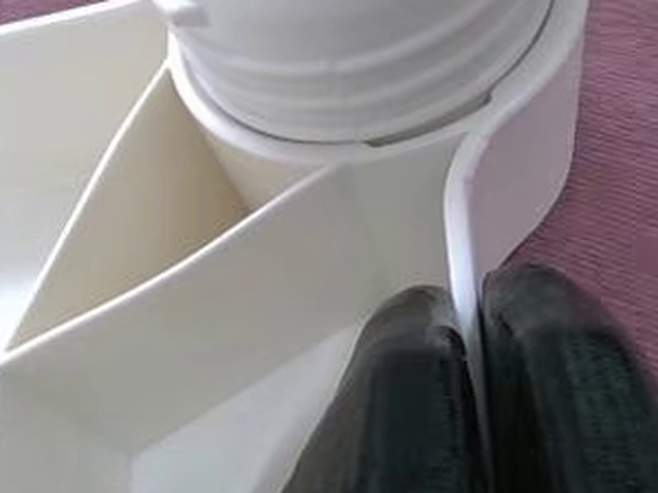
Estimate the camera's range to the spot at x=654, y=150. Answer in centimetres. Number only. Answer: 17.1
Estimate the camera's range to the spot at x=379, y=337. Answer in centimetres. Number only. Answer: 7.9
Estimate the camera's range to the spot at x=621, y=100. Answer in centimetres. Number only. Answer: 17.9
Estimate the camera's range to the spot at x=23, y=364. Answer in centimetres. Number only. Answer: 13.8
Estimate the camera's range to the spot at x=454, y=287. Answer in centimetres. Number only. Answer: 9.4
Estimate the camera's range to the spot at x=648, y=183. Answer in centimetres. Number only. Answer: 16.8
